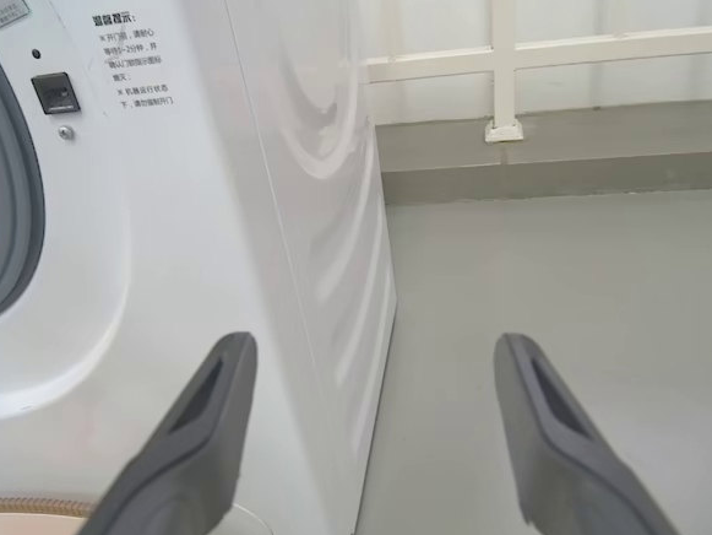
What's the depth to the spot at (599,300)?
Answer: Somewhere near 32.6 in.
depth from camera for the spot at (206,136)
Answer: 11.9 in.
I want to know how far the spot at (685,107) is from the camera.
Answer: Roughly 46.2 in from the viewpoint.
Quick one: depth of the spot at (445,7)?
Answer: 43.9 in, roughly.
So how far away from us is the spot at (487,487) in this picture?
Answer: Somewhere near 23.4 in.
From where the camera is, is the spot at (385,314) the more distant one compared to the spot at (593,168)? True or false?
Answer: False.
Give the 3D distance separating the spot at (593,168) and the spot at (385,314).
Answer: 21.2 in or so.
